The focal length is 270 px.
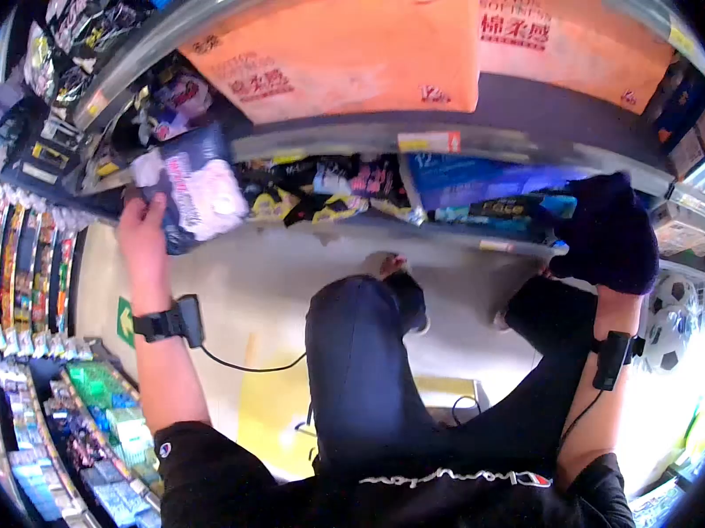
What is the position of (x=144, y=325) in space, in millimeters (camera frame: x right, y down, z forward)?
(-247, 77, 246)

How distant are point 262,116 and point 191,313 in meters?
0.364

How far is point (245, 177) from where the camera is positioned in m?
0.641

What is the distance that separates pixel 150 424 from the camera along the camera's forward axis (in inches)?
9.02

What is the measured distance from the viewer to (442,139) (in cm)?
34.9

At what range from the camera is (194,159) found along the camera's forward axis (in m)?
0.293

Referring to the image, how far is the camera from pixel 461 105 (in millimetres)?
323

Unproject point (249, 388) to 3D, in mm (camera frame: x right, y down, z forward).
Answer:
(-410, 507, 951)

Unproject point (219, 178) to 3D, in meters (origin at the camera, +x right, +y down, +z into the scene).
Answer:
(-0.179, -0.114, 0.318)

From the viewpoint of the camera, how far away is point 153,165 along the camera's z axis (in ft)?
0.883

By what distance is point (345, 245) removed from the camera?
94.3cm

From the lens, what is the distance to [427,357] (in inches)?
34.56

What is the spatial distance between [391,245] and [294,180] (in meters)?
0.381

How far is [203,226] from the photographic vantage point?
325 mm

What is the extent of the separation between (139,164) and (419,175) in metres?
0.426

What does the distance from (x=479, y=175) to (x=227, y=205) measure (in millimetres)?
388
